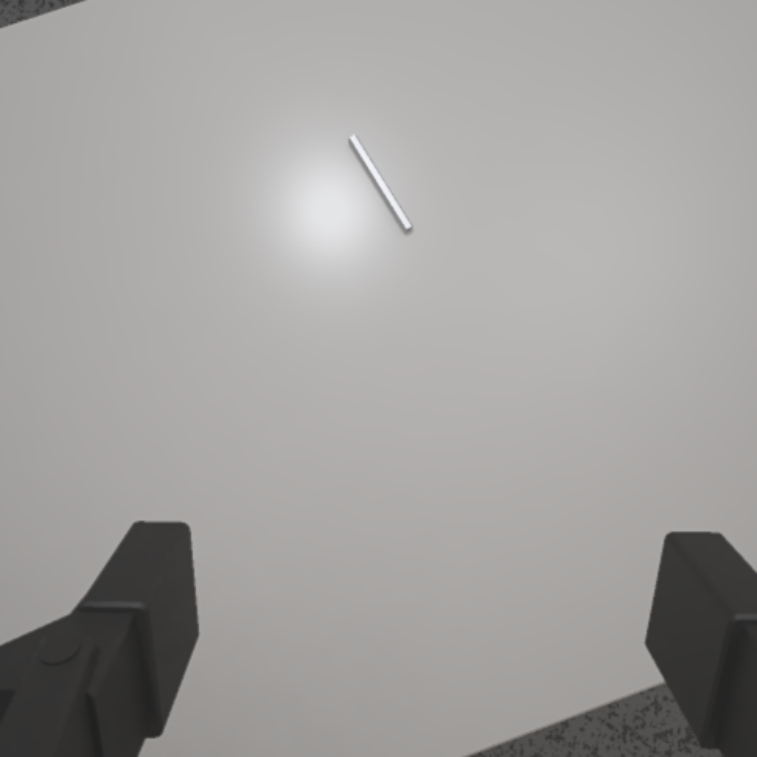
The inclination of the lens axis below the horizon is 83 deg.
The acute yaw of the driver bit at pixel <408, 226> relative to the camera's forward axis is 32 deg.
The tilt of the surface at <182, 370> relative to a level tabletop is 0 deg.
